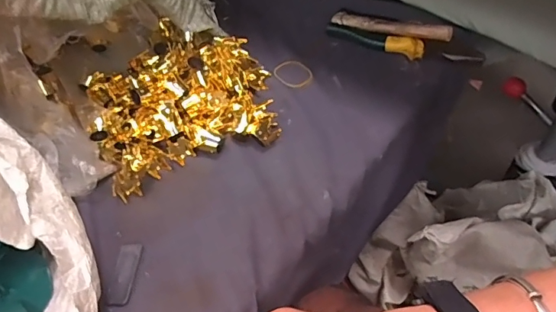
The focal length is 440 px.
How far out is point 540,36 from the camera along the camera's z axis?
46.4 cm

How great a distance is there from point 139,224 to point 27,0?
23.7 centimetres

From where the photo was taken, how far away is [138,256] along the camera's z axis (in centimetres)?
40.4

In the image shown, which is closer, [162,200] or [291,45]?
[162,200]

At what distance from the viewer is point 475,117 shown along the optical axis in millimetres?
1190

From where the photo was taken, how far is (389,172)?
1.630 ft

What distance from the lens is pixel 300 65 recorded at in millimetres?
538

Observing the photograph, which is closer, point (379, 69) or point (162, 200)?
point (162, 200)

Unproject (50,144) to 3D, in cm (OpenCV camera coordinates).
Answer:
(-23.0, -1.2, 44.4)

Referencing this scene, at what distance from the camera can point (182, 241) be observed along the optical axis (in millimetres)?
411

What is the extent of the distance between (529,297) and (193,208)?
291mm

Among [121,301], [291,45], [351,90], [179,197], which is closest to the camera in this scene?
[121,301]

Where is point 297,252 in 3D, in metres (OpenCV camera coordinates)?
(0.017, 0.086, 0.394)

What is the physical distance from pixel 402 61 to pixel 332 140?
0.499 feet

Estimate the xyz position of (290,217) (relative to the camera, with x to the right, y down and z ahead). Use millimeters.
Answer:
(12, 57, 413)

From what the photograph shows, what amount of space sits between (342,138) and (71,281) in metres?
0.284

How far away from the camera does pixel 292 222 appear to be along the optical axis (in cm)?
40.9

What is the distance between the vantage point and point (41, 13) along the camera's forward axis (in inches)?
17.00

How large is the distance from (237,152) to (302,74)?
0.430ft

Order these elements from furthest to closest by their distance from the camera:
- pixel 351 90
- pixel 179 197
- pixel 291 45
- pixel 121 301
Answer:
pixel 291 45 → pixel 351 90 → pixel 179 197 → pixel 121 301

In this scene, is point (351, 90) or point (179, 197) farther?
point (351, 90)

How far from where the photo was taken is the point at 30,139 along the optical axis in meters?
0.436

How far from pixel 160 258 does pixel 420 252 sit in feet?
1.014
